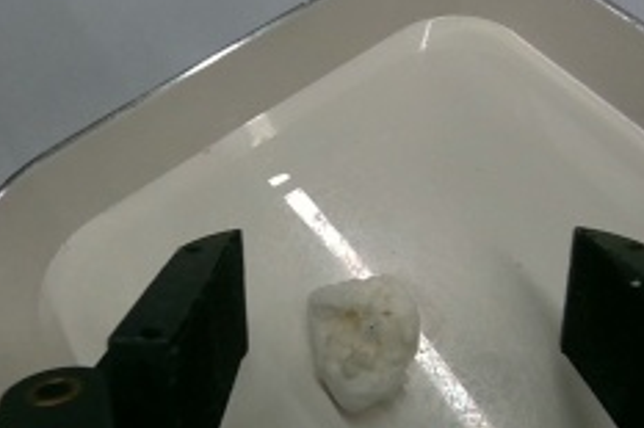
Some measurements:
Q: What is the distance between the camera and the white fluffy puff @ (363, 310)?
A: 11.4 cm
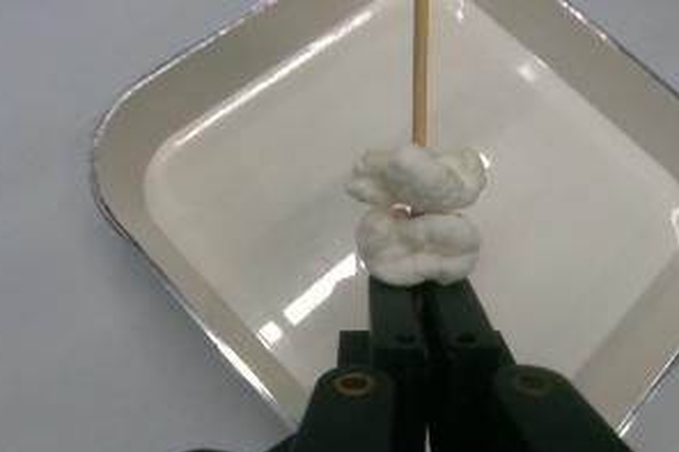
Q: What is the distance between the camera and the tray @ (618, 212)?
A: 15.8 cm
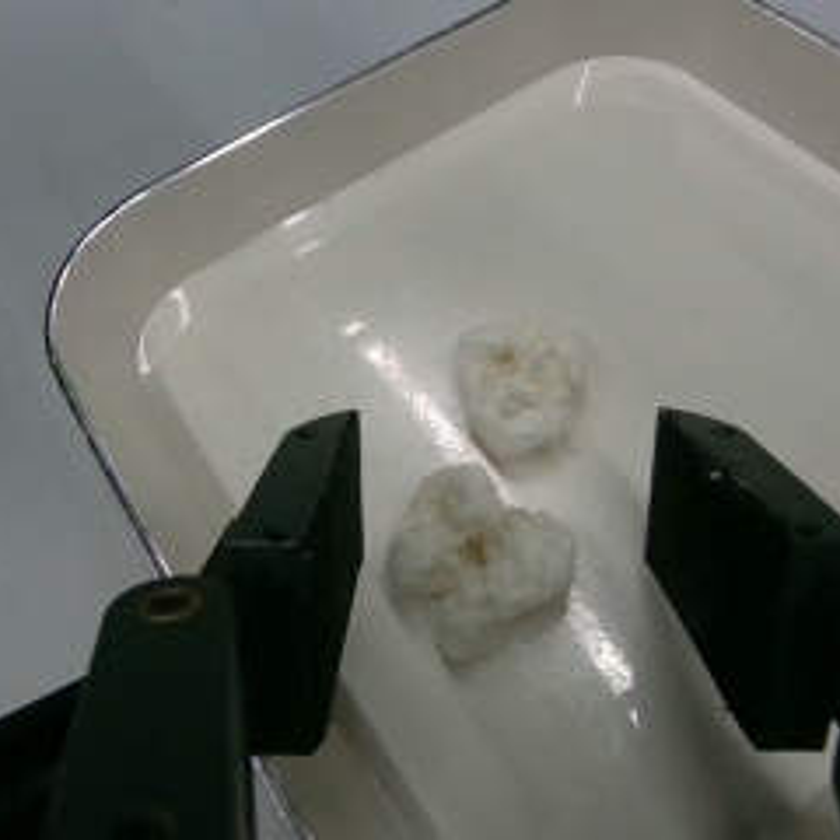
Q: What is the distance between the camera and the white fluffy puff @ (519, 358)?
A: 12.4 cm
